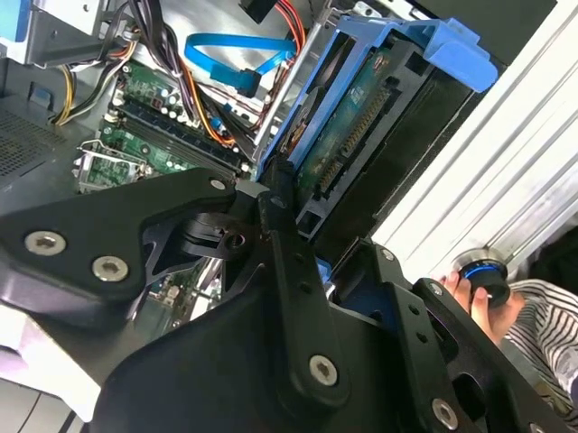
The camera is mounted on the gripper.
- Could you tell me how far apart pixel (413, 389) and the disk @ (361, 118) really are (mm)? Digits only.
= 76
- Range to the disk @ (361, 118) (mm)? Digits only.
= 111
- For this image, determine the depth of pixel (50, 197). In mm, please. Digits only.
= 362
- From this vantage point, how far off is pixel (413, 389) (mm)? Digits only.
= 69
- Out of pixel (442, 163) and pixel (350, 166), which one is the farther away?
= pixel (442, 163)
